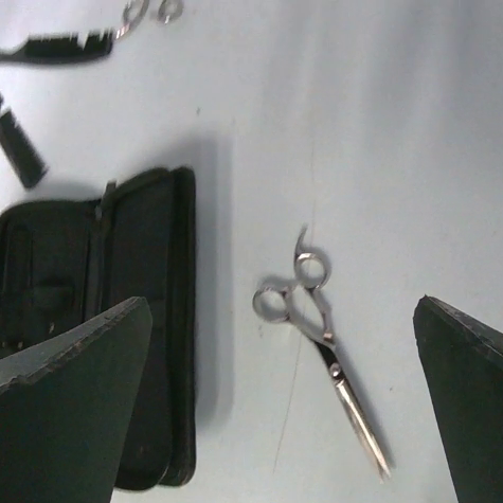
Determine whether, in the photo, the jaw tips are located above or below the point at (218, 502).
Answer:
above
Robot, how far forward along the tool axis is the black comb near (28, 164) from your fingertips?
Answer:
25.7 centimeters
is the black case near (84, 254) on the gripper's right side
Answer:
no
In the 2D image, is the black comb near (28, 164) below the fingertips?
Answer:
no
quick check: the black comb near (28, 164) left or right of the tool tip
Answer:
left
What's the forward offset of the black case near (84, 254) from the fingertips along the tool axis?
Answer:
15.5 centimeters
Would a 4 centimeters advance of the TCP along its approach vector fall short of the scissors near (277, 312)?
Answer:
yes
